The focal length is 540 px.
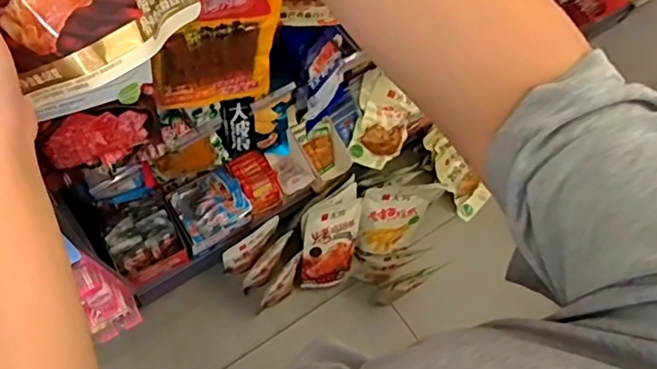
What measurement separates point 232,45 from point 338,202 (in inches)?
27.03

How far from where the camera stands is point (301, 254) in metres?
1.354

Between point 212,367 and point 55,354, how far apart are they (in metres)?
1.063

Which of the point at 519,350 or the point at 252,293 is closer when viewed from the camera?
the point at 519,350

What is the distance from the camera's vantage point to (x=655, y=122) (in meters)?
0.289

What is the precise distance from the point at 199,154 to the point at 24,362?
69.0cm

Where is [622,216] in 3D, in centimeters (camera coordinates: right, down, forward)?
(12.6, 1.5, 26.5)

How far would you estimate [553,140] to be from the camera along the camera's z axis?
11.60 inches

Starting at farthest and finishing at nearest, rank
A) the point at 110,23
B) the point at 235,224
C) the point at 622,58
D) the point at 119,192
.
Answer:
the point at 622,58 > the point at 235,224 > the point at 119,192 > the point at 110,23

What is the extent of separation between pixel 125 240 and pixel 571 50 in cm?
100.4

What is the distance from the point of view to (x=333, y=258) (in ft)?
4.535

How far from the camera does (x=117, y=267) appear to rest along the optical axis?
3.610ft

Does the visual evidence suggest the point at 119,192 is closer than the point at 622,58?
Yes

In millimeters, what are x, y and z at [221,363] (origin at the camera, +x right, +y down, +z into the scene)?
(-272, 451, 1296)

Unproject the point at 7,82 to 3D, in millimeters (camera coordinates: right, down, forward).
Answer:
(-187, -60, 288)

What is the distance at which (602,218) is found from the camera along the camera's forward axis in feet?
0.889

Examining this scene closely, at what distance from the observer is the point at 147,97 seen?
0.681 m

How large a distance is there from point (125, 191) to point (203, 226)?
25.2cm

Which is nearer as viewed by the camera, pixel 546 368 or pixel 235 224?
pixel 546 368

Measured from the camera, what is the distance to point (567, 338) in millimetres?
291

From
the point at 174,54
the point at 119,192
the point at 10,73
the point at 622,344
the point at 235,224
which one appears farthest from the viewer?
the point at 235,224

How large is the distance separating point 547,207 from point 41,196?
0.284 meters

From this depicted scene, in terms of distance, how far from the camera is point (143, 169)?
0.969 m
